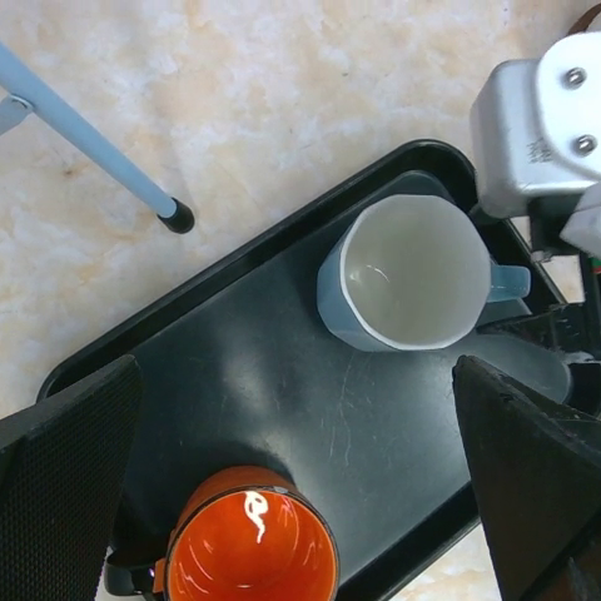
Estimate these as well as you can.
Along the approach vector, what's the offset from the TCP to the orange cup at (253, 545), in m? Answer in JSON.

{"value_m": 0.022}

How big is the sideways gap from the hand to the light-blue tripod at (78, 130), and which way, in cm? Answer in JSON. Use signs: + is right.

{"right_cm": -10.5}

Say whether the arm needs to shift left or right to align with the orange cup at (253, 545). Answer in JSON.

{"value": "left"}

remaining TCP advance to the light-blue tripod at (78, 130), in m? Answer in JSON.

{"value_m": 0.147}

